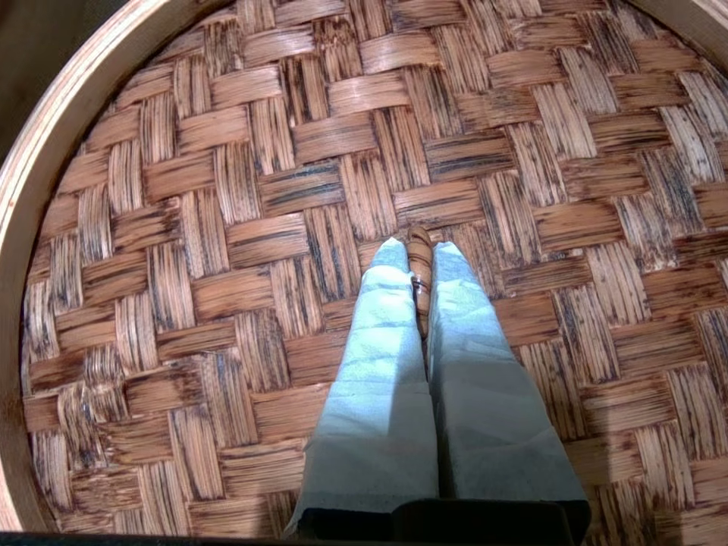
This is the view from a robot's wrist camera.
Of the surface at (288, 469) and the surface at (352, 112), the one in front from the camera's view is the surface at (288, 469).
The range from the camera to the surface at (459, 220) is 15 cm.
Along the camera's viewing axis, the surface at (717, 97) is 16 cm out.
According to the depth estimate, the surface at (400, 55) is 17 cm from the camera.
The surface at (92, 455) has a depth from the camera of 15 cm.
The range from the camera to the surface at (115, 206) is 17 cm.
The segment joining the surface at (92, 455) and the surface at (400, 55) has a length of 16 cm.
